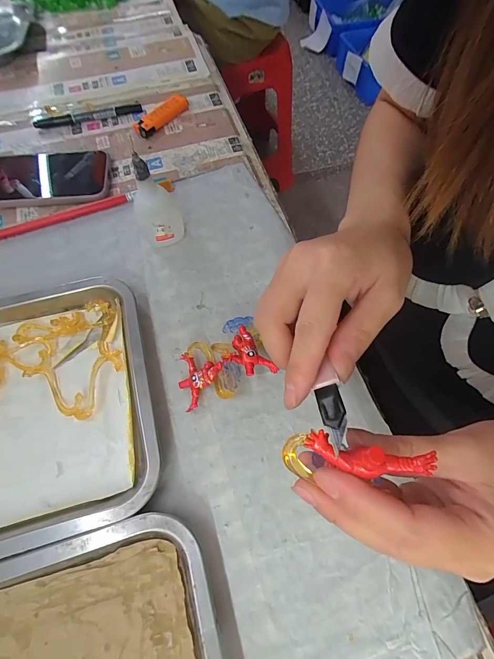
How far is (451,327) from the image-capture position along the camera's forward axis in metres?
0.245

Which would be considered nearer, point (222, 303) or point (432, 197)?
point (432, 197)

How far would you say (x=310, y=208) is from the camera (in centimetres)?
138.5

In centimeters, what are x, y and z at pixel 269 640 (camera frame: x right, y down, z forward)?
(1.5, 20.6, 21.8)

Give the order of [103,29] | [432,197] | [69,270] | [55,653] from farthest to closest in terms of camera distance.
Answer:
[103,29] > [69,270] > [55,653] > [432,197]

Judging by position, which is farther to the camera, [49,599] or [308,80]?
[308,80]

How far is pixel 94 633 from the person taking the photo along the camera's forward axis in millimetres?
221

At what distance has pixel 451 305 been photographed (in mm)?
243

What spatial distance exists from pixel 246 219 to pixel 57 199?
22.0 cm

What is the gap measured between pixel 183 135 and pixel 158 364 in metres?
0.320

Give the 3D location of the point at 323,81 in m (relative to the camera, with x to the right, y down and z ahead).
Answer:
(0.436, -1.417, 1.881)

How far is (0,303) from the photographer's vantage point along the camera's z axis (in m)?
0.313

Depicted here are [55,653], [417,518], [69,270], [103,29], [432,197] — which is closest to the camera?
[417,518]

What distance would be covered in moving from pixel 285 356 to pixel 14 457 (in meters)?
0.251

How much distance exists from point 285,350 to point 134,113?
0.455 metres

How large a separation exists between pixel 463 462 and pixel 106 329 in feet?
0.961

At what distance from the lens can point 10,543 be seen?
0.754 ft

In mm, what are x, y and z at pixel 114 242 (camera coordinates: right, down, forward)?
(-147, -96, 365)

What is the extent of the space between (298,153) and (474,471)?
166.2 cm

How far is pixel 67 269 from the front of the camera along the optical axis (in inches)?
13.83

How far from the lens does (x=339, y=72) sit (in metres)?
1.868

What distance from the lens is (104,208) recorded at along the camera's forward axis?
38.0 cm
